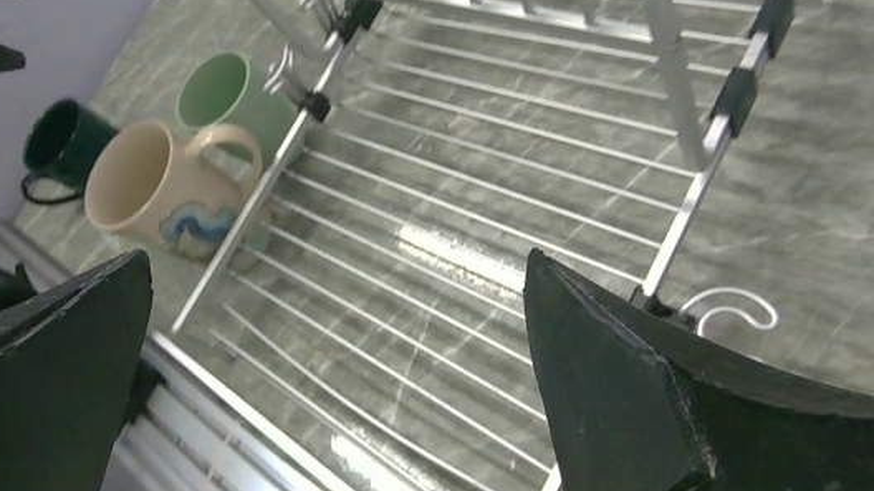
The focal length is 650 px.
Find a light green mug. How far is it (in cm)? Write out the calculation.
Pixel: (220, 91)
Opposite edges: (186, 79), (287, 129)
Size in the image = √((287 − 186)² + (129 − 79)²) = 113 px
Physical size ≈ 10.2 cm
Depth = focal length × physical size ÷ size in the image = 650 × 10.2 ÷ 113 = 58.7 cm
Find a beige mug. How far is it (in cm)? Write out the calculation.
Pixel: (169, 214)
Opposite edges: (101, 155), (244, 203)
Size in the image = √((244 − 101)² + (203 − 155)²) = 151 px
Physical size ≈ 12.1 cm
Depth = focal length × physical size ÷ size in the image = 650 × 12.1 ÷ 151 = 52.1 cm
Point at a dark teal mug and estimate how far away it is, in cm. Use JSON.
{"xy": [70, 133], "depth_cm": 73.2}
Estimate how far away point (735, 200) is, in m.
0.40
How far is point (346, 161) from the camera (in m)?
0.58
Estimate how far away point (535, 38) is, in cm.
52.4
